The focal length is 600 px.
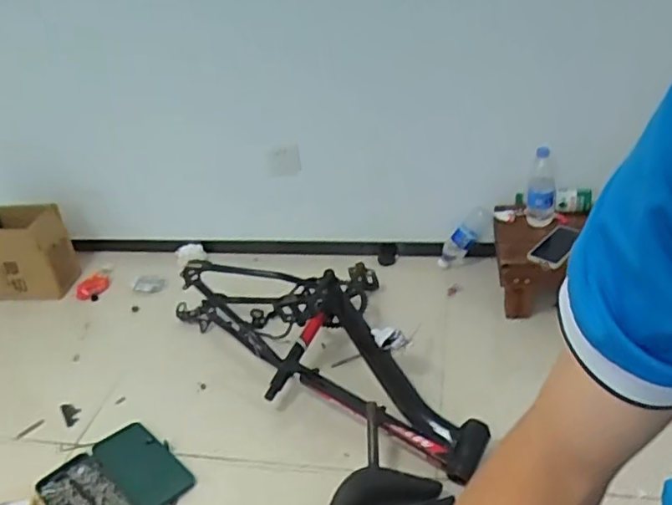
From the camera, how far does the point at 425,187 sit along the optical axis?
5.480 ft

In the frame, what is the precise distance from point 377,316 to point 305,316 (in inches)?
12.92

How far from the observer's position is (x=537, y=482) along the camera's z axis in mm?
347

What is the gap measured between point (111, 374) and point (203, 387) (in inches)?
9.71

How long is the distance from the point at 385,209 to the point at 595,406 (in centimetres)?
139.3

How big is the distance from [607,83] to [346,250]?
2.798 ft

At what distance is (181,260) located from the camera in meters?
1.872

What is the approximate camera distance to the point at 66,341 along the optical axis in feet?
5.247

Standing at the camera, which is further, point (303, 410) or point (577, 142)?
point (577, 142)

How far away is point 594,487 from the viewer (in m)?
0.354

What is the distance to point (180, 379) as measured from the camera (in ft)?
4.847

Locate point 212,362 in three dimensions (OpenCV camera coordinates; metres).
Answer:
(-0.320, 0.285, 1.555)

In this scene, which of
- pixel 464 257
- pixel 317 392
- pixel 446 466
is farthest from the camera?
pixel 464 257

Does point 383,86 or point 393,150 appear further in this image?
point 393,150

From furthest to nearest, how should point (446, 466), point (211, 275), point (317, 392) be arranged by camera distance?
point (211, 275)
point (317, 392)
point (446, 466)

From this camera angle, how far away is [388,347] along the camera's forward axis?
4.341 feet

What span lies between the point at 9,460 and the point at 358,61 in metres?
1.155

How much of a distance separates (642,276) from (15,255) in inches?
69.90

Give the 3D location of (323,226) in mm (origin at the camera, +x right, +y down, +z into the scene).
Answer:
(-38, -75, 1774)

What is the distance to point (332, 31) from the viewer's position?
87.1 centimetres

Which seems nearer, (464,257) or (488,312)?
(488,312)

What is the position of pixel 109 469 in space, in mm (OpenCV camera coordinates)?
(-473, 452, 1248)

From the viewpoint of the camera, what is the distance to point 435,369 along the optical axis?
1348 mm
